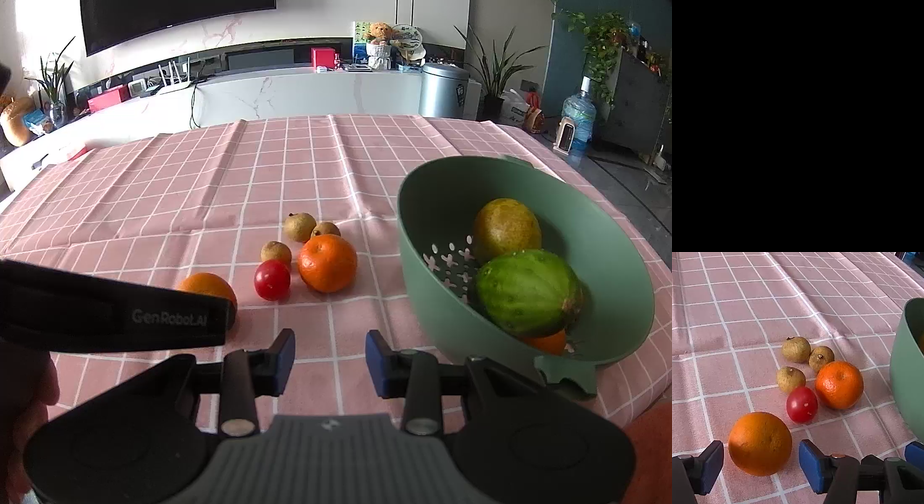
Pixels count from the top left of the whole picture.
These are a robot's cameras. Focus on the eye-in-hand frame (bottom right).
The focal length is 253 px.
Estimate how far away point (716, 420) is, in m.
0.198
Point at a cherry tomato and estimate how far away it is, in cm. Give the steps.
Position in the image: (802, 404)
Endpoints: (802, 386), (802, 423)
Apparent span = 423 - 386 = 37 px
True span ≈ 3.0 cm
Depth = focal length · true span / apparent span = 253 · 3.0 / 37 = 20.5 cm
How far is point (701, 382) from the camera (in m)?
0.218
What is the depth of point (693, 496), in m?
0.072
